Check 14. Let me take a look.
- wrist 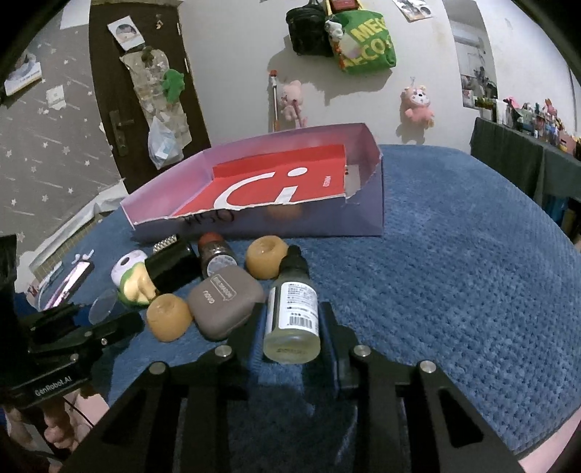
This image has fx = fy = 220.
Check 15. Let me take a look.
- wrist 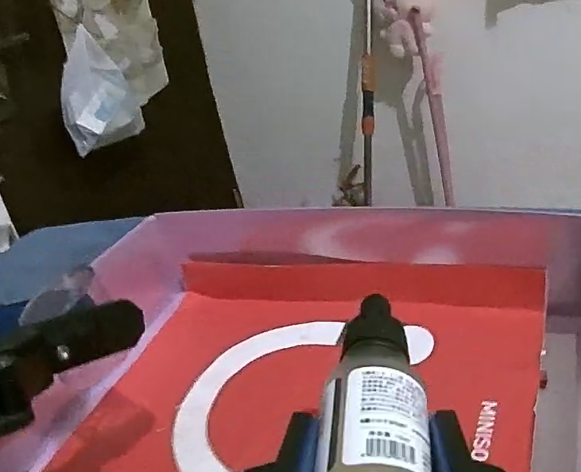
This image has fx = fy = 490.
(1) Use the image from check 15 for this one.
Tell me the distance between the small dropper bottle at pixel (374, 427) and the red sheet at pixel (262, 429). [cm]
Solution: 15.9 cm
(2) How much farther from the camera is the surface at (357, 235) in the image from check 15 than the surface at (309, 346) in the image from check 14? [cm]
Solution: 19.4 cm
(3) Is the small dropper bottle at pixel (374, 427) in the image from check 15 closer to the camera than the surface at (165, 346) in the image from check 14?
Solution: Yes
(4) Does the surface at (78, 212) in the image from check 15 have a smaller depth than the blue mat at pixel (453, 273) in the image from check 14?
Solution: No
